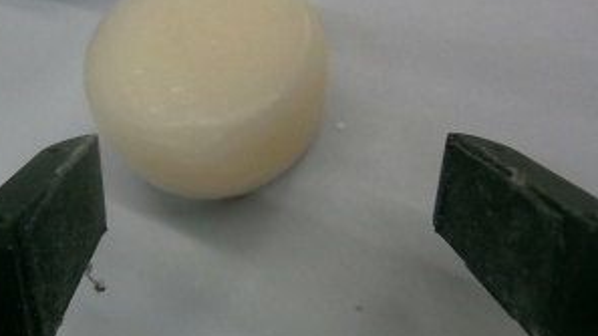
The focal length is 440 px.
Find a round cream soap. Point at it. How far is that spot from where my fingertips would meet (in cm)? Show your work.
Where the fingertips would meet: pixel (269, 162), depth ≈ 11.2 cm
Round cream soap: pixel (208, 59), depth ≈ 10.8 cm
Forward = object depth - fingertip depth = 10.8 - 11.2 = -0.4 cm
Right of the fingertips ≈ -1.5 cm
Down from the fingertips ≈ -2.6 cm
Straight-line distance = √(forward² + right² + down²) = √((-0.4)² + (-1.5)² + (-2.6)²) = 3.0 cm
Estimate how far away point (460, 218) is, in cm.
8.6
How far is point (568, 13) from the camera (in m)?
0.14
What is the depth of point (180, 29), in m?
0.11
